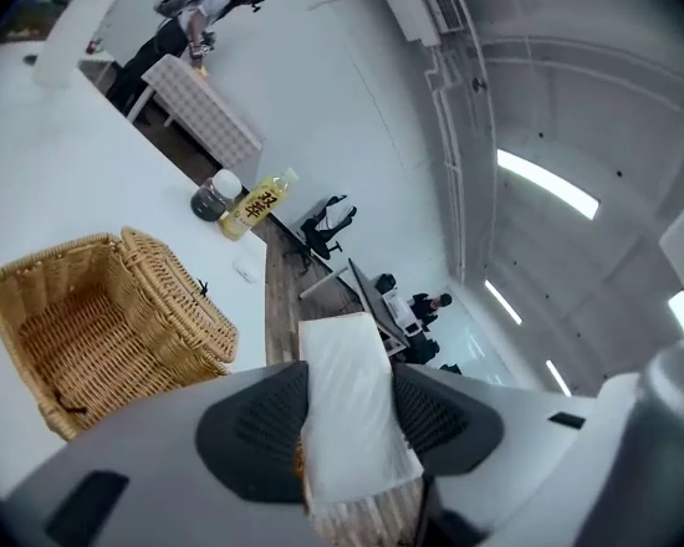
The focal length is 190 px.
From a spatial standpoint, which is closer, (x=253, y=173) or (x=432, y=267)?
(x=253, y=173)

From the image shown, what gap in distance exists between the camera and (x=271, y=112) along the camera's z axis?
5.325 ft

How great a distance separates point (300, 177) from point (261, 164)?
1.641 feet

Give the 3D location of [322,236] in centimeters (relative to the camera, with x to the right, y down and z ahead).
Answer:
(-27.1, -51.4, 259.3)

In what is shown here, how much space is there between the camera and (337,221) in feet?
8.346

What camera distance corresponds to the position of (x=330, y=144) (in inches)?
80.68

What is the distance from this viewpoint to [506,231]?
2.944m

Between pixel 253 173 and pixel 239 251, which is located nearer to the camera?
pixel 239 251

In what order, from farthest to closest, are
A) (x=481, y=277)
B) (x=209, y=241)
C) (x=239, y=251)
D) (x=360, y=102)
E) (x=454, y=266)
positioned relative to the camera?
(x=454, y=266) → (x=481, y=277) → (x=360, y=102) → (x=239, y=251) → (x=209, y=241)

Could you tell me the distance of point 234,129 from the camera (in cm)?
101.3

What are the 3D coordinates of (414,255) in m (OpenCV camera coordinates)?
(1.588, -0.400, 3.923)

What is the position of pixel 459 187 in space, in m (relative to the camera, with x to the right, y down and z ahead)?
(1.736, -1.302, 2.368)

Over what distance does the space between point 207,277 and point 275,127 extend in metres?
2.263

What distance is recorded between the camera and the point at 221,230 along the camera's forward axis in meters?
0.382

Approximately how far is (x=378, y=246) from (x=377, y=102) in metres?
2.310

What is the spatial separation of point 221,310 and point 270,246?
78.17 inches

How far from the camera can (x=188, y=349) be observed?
0.136 meters

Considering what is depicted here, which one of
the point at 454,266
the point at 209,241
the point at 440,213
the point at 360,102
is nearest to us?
the point at 209,241

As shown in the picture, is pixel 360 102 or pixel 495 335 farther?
pixel 495 335

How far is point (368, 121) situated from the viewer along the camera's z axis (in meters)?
1.930

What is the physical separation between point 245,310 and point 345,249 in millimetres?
3024

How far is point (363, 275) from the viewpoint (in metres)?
2.070

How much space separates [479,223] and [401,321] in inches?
121.28
